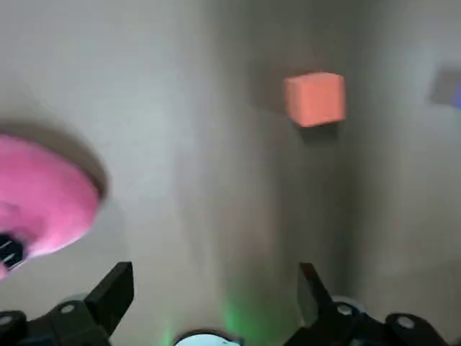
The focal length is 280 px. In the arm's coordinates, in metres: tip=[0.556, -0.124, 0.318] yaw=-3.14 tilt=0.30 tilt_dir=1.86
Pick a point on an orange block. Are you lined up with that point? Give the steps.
Orange block: pixel (315, 98)
Going straight down, the gripper lands at: (212, 128)
Gap right in the picture ~ 0.143 m
Gap up in the picture ~ 0.053 m
Picture right, in the arm's axes = (cos(yaw), sin(yaw)) = (cos(-3.14), sin(-3.14)) = (-1.000, -0.002)
Picture up, in the arm's axes = (-sin(yaw), cos(yaw)) = (0.002, -1.000)
Move = gap right * picture right + gap up * picture up = 0.143 * (-1.000, -0.002) + 0.053 * (0.002, -1.000) = (-0.143, -0.053) m
New position = tip + move = (0.556, -0.124) + (-0.143, -0.053) = (0.413, -0.177) m
Length of the move = sqrt((-0.143)**2 + (-0.053)**2) = 0.153 m
Lined up (within 0.02 m)? 0.153 >= 0.02, so no
